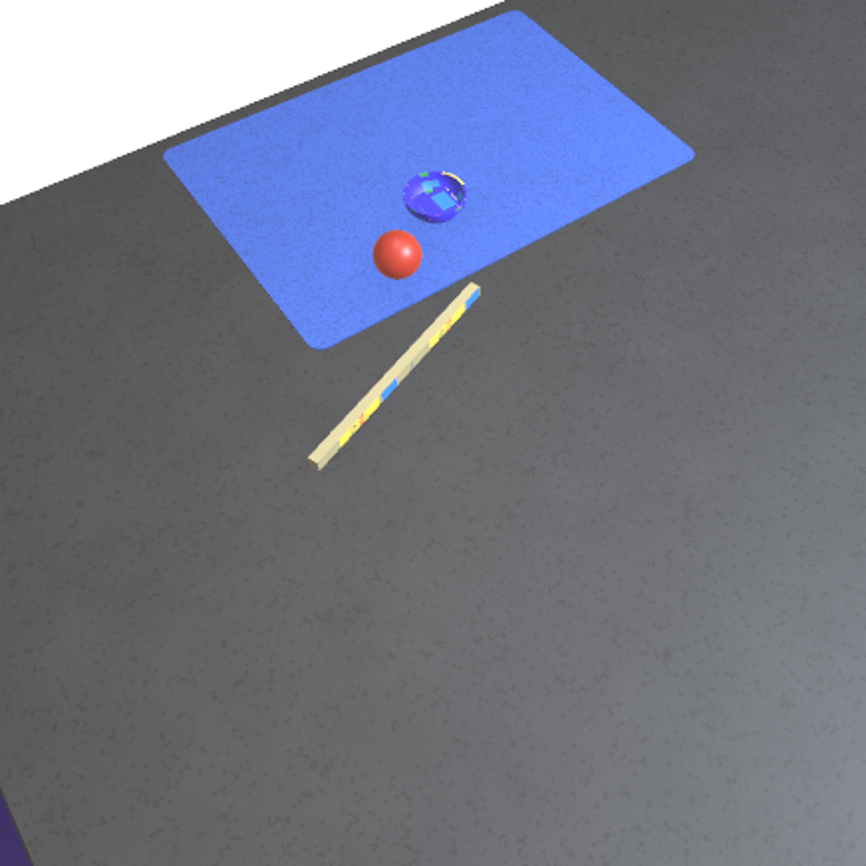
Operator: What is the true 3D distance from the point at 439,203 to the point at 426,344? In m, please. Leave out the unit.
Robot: 0.173
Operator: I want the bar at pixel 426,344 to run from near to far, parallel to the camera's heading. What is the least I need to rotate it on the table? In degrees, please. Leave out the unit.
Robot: 39
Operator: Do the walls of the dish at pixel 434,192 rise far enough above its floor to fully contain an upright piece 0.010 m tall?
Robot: Yes.
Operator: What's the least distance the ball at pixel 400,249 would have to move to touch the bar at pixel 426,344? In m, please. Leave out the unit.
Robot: 0.044
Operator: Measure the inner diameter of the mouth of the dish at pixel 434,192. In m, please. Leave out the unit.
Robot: 0.055
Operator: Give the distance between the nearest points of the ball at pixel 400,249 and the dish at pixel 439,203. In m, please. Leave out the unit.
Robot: 0.035
